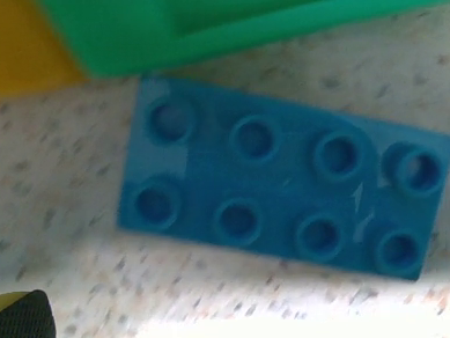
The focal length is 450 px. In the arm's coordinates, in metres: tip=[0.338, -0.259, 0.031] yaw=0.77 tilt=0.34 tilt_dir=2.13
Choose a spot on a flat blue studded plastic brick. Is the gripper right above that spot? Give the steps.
Flat blue studded plastic brick: pixel (283, 191)
Spot straight below the gripper: (261, 278)
Offset right in the image ≈ 0.003 m
Offset up in the image ≈ 0.028 m
Image right, in the arm's axes = (cos(yaw), sin(yaw)) = (cos(0.77), sin(0.77)) = (0.718, 0.696)
Image up, in the arm's axes = (-sin(yaw), cos(yaw)) = (-0.696, 0.718)
Move = offset right × image right + offset up × image up = 0.003 × (0.718, 0.696) + 0.028 × (-0.696, 0.718) = (-0.017, 0.022) m
New position = tip + move = (0.338, -0.259) + (-0.017, 0.022) = (0.321, -0.237) m
Distance to move = √((-0.017)² + 0.022²) = 0.028 m
Lined up (within 0.02 m)? 0.028 ≥ 0.02, so no
